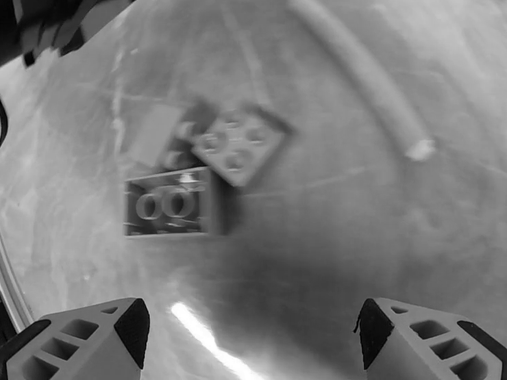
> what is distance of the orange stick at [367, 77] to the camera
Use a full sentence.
The distance from the camera to the orange stick at [367, 77] comes out to 138 mm.
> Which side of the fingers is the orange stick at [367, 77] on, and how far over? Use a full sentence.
With respect to the gripper tips, the lateral displacement of the orange stick at [367, 77] is 60 mm to the right.
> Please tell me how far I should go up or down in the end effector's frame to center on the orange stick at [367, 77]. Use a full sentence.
Aligning the fingers with the orange stick at [367, 77], as seen in the wrist camera, takes a vertical move of 67 mm up.
